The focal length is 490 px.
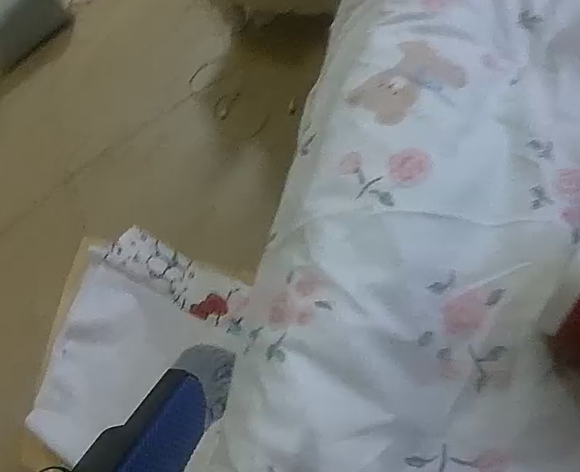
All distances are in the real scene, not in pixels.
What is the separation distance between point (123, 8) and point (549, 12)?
1165 mm

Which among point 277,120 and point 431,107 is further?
point 277,120

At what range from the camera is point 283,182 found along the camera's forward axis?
2.707ft

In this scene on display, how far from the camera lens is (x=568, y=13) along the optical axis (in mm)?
273

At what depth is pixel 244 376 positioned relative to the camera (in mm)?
225

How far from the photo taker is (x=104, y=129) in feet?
3.197

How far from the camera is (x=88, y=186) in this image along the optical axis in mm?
920

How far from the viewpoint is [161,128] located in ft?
3.070

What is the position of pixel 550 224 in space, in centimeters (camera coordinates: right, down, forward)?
(12.6, -0.6, 21.6)

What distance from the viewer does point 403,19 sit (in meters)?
0.281

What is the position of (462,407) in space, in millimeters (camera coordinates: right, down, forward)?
(73, 76, 196)

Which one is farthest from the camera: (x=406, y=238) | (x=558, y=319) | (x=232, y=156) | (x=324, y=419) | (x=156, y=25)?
(x=156, y=25)

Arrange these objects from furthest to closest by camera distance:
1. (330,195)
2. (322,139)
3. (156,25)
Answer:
(156,25) → (322,139) → (330,195)

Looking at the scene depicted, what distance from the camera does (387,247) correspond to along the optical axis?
0.709 ft

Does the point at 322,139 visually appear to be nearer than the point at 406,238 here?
No

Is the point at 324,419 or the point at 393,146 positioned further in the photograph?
the point at 393,146

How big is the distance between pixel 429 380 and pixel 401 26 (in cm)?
20.8

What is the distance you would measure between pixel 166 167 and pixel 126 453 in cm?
84.9

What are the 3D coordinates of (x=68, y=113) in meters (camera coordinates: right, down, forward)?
(-0.523, -0.272, 1.028)

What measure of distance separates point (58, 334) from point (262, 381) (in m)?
0.543

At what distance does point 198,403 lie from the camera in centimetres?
11.8

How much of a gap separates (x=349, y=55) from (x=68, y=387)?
55.6 centimetres

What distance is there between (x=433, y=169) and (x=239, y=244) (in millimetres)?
592
